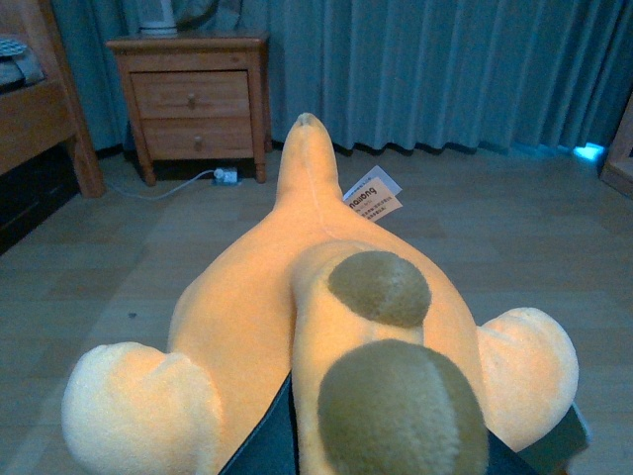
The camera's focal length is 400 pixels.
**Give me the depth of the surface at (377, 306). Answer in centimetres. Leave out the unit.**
7.4

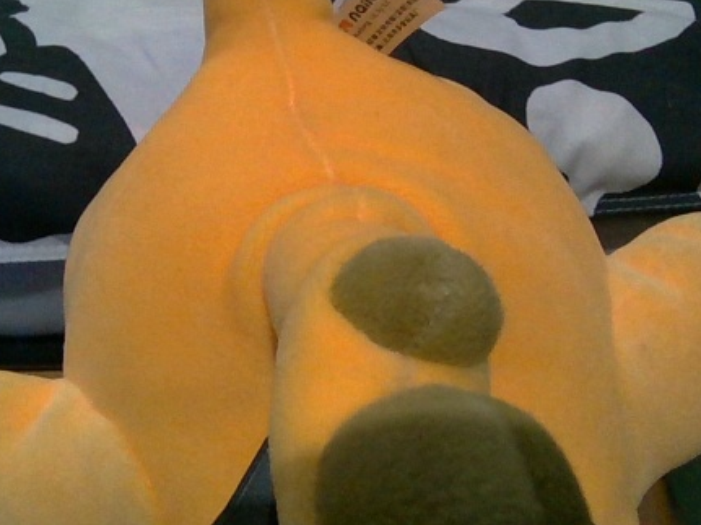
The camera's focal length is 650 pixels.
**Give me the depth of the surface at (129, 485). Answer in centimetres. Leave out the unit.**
11.6

